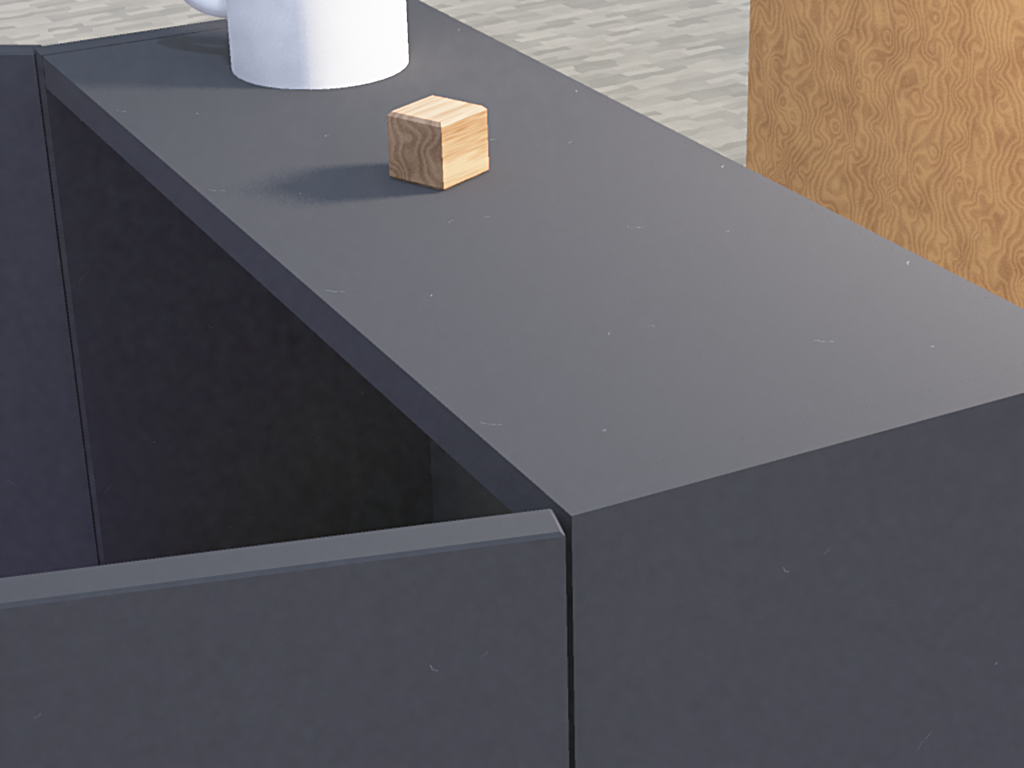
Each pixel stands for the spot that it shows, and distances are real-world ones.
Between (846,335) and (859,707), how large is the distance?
110 mm

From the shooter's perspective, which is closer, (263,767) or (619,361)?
(263,767)

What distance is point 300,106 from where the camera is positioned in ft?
2.736

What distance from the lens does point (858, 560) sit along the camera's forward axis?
1.865 ft

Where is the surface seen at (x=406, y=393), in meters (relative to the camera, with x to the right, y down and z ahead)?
(-0.031, 0.003, 0.601)

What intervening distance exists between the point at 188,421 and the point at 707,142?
9.207 ft

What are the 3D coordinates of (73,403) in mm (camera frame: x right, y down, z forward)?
(-210, 9, 990)

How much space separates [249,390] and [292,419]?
3.0 cm

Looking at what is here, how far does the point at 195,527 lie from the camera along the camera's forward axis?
40.79 inches

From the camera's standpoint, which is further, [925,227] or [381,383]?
[925,227]

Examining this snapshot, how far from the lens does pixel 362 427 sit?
1.060 meters

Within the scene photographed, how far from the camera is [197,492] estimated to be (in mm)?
1029

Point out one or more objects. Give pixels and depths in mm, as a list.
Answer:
- block (437, 142): 730 mm

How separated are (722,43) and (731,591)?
12.678 ft

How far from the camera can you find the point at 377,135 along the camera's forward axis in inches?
31.39

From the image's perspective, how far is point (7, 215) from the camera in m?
0.951

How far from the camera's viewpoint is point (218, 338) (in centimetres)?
100.3

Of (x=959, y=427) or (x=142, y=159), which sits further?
(x=142, y=159)
